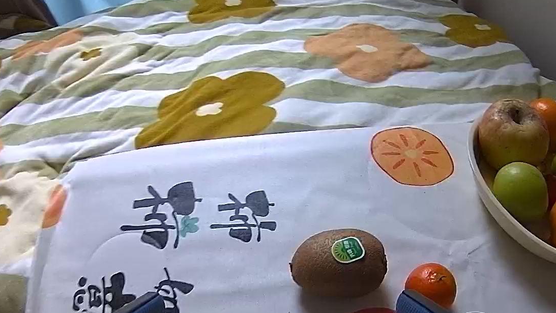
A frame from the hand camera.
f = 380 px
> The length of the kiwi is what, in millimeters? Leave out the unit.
65
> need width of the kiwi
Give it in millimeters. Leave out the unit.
46
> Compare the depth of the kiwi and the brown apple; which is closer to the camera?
kiwi
